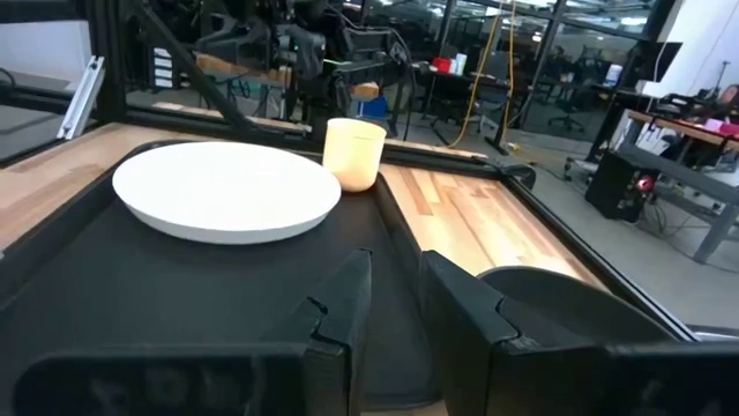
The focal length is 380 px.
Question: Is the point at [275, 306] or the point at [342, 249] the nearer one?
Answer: The point at [275, 306]

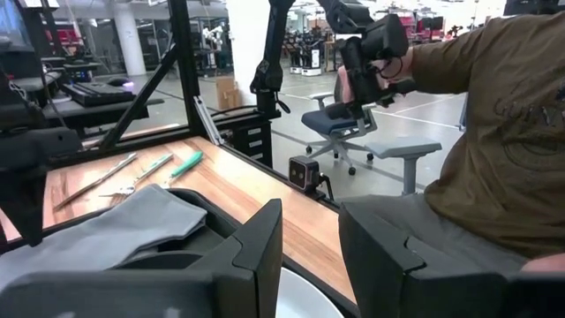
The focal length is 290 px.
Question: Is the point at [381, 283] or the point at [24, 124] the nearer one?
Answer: The point at [381, 283]

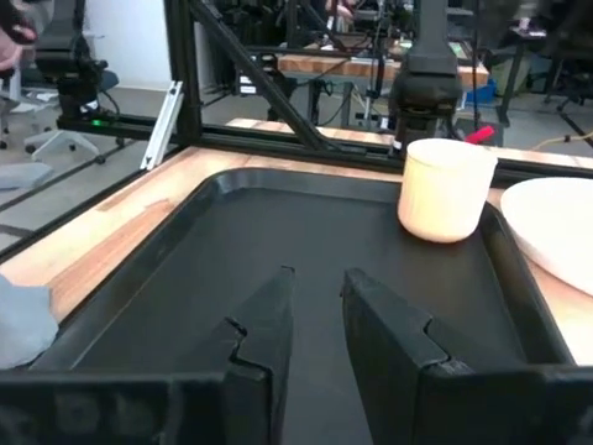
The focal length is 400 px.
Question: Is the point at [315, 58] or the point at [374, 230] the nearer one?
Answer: The point at [374, 230]

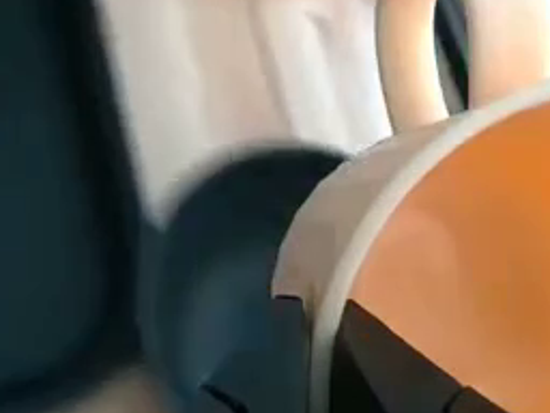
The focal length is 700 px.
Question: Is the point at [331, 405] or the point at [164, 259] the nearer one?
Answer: The point at [331, 405]

